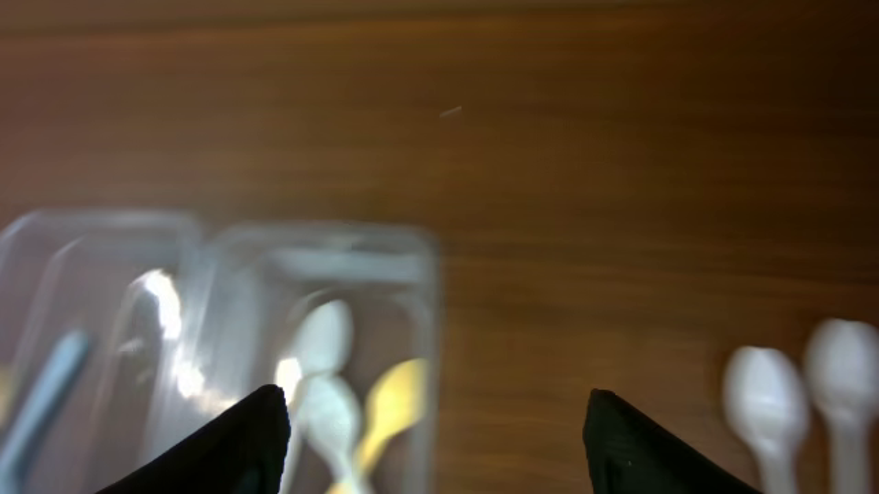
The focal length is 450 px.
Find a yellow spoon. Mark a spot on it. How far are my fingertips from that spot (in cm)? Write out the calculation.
Where the fingertips would meet: at (434, 409), depth: about 9.5 cm
Yellow spoon: at (394, 402), depth: about 30.4 cm
Forward = object depth - fingertip depth = 30.4 - 9.5 = 20.9 cm
Right of the fingertips: about -2.7 cm
Down from the fingertips: about 7.2 cm
Total distance = sqrt(forward^2 + right^2 + down^2) = sqrt(20.9^2 + (-2.7)^2 + 7.2^2) = 22.3 cm
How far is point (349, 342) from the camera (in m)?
0.326
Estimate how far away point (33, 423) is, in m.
0.329
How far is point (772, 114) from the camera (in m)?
0.352
